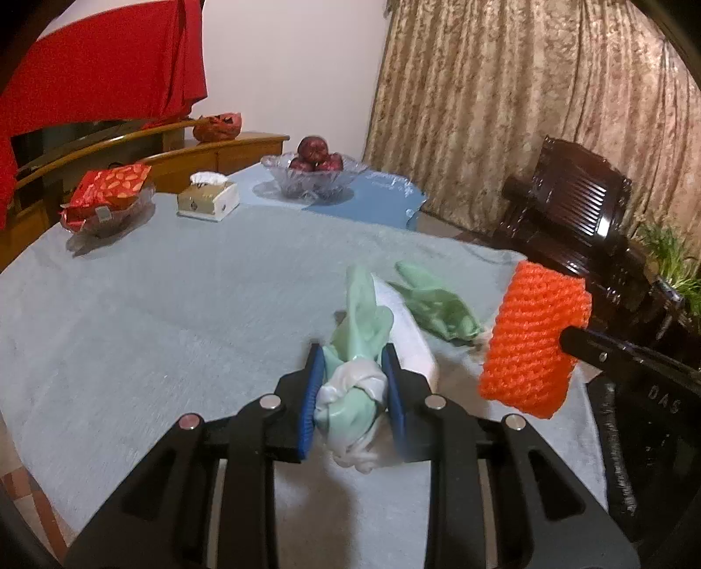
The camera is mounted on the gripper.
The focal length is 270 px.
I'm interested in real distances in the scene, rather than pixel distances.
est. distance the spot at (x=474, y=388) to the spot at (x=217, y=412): 9.6 in
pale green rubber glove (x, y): (x=357, y=350)
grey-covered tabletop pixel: (x=175, y=307)
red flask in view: NO
